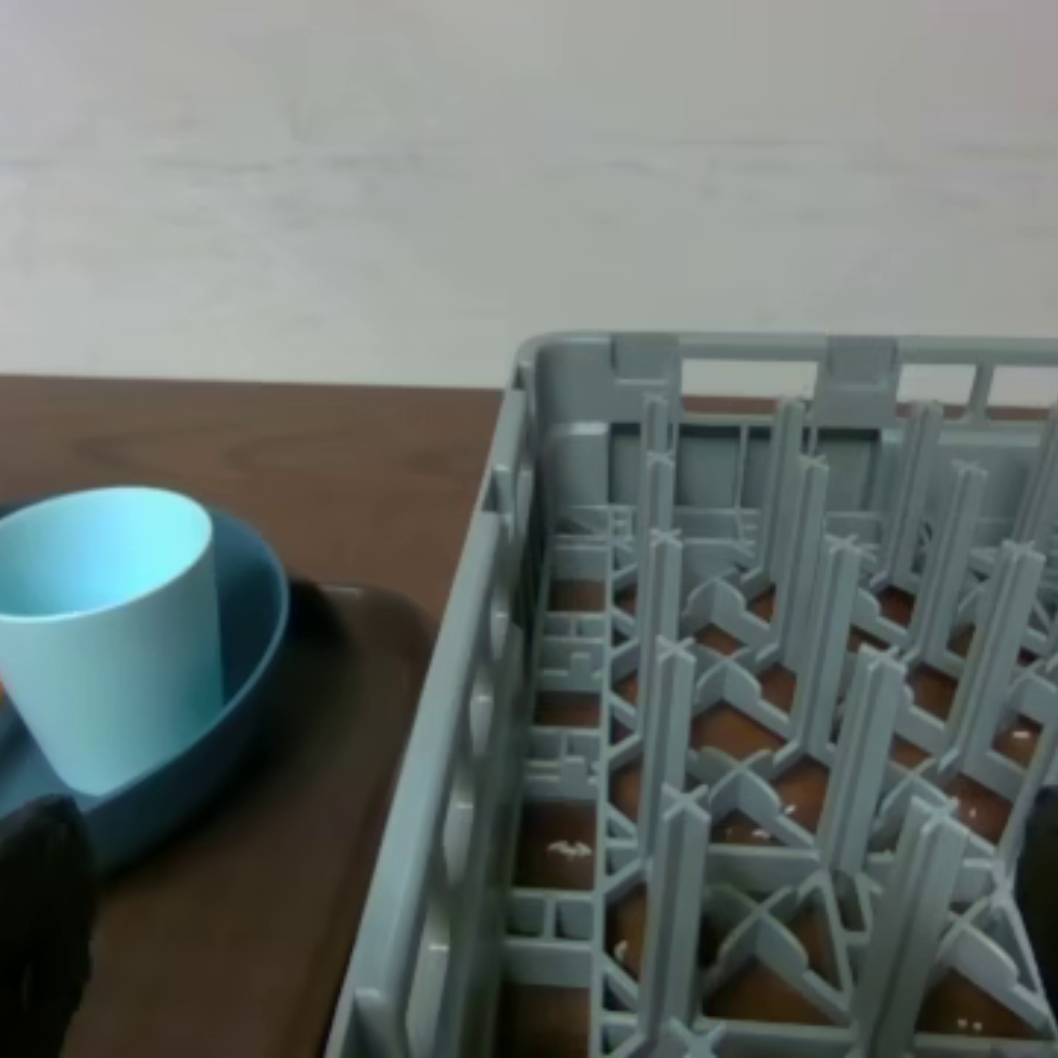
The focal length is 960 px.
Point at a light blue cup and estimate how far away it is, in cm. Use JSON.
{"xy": [83, 583], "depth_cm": 31.0}
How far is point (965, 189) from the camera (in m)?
0.532
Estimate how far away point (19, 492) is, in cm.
50.9
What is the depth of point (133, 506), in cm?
31.3
